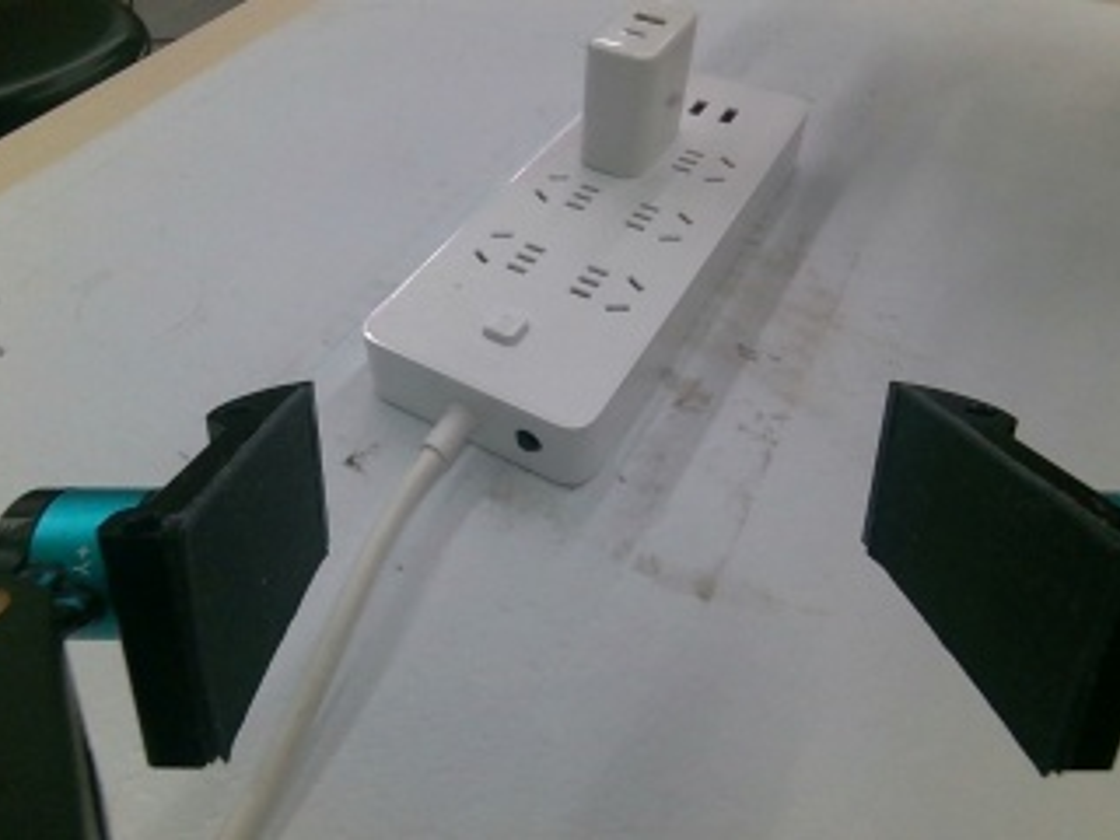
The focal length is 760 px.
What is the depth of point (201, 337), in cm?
29.3
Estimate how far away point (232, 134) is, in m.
0.383
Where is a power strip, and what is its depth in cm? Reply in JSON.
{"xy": [530, 327], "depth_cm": 24.8}
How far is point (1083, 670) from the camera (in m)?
0.071
